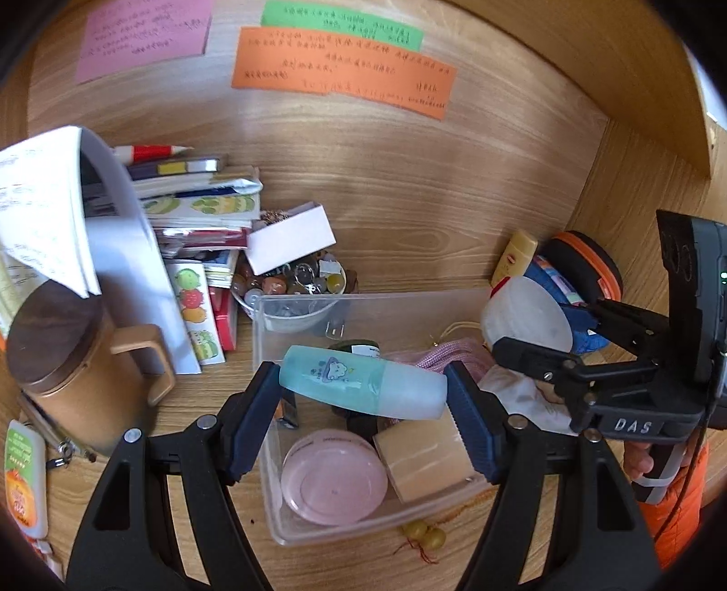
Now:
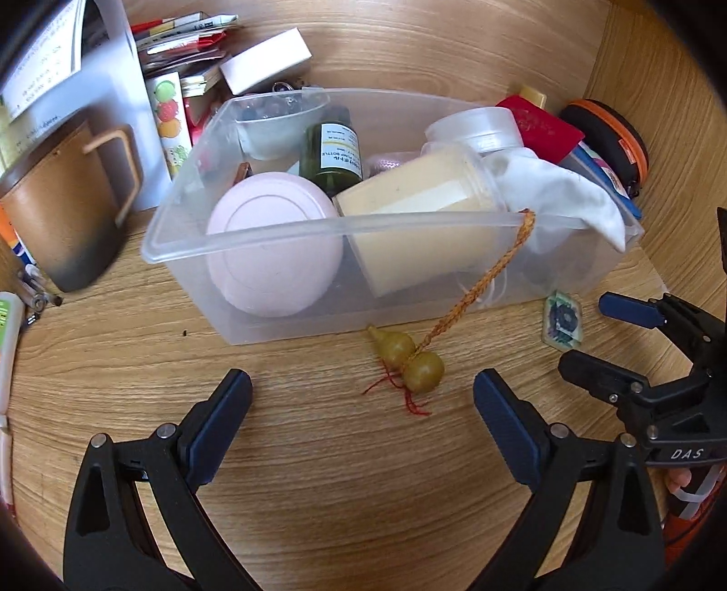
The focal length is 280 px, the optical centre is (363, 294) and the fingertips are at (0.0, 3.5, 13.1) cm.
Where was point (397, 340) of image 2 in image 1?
[417, 527]
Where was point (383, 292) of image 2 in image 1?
[408, 500]
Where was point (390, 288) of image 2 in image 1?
[413, 497]
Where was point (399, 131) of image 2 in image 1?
[411, 327]
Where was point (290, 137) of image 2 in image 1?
[311, 326]
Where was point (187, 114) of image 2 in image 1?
[212, 302]
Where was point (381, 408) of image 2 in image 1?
[405, 559]
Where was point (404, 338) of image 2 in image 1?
[421, 525]
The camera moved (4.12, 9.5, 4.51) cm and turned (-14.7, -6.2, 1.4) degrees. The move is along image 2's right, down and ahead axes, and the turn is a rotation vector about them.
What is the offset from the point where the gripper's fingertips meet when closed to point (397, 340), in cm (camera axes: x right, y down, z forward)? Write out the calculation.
Match in image 1: (417, 527)
Lens distortion: too large to triangulate
Estimated depth ≈ 12.2 cm
Right of the camera = (x - centre x) · depth / focal length = (397 - 363) · 12.2 / 280 = 1.5 cm
Down from the camera = (y - centre y) · depth / focal length = (340 - 294) · 12.2 / 280 = 2.0 cm
Offset = (right, down, depth) - fingertips = (1.5, 2.0, 12.2) - (0.0, 3.5, 13.1) = (1.5, -1.5, -0.9) cm
Between the fingers? maybe
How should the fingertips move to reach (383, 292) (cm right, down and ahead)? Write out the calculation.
Match in image 1: (408, 500)
Lens distortion: too large to triangulate
Estimated depth ≈ 11.3 cm
Right of the camera = (x - centre x) · depth / focal length = (383 - 363) · 11.3 / 280 = 0.8 cm
Down from the camera = (y - centre y) · depth / focal length = (292 - 294) · 11.3 / 280 = -0.1 cm
Offset = (right, down, depth) - fingertips = (0.8, -0.1, 11.3) - (0.0, 3.5, 13.1) = (0.8, -3.6, -1.8) cm
Between the fingers? no
